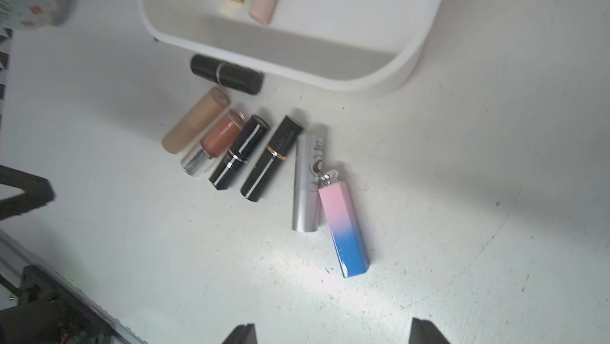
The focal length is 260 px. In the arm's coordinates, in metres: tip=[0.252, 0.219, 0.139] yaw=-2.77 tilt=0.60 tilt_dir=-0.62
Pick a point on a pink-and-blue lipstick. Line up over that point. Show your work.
Pink-and-blue lipstick: pixel (344, 233)
Spot straight below the gripper: (372, 252)
Offset right in the image ~ -0.019 m
Offset up in the image ~ 0.015 m
Image right, in the arm's axes = (cos(yaw), sin(yaw)) = (cos(-2.77), sin(-2.77)) = (-0.932, -0.363)
Image up, in the arm's axes = (-sin(yaw), cos(yaw)) = (0.363, -0.932)
Move = offset right * image right + offset up * image up = -0.019 * (-0.932, -0.363) + 0.015 * (0.363, -0.932) = (0.023, -0.007) m
New position = tip + move = (0.252, 0.219) + (0.023, -0.007) = (0.275, 0.212) m
Distance to move = sqrt(0.023**2 + (-0.007)**2) = 0.024 m
Lined up before moving (within 0.02 m)? 0.024 >= 0.02, so no
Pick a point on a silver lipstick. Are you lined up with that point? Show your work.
Silver lipstick: pixel (305, 188)
Spot straight below the gripper: (372, 252)
Offset right in the image ~ -0.052 m
Offset up in the image ~ 0.048 m
Image right, in the arm's axes = (cos(yaw), sin(yaw)) = (cos(-2.77), sin(-2.77)) = (-0.932, -0.363)
Image up, in the arm's axes = (-sin(yaw), cos(yaw)) = (0.363, -0.932)
Move = offset right * image right + offset up * image up = -0.052 * (-0.932, -0.363) + 0.048 * (0.363, -0.932) = (0.066, -0.026) m
New position = tip + move = (0.252, 0.219) + (0.066, -0.026) = (0.318, 0.193) m
Distance to move = sqrt(0.066**2 + (-0.026)**2) = 0.071 m
Lined up (within 0.02 m)? 0.071 >= 0.02, so no
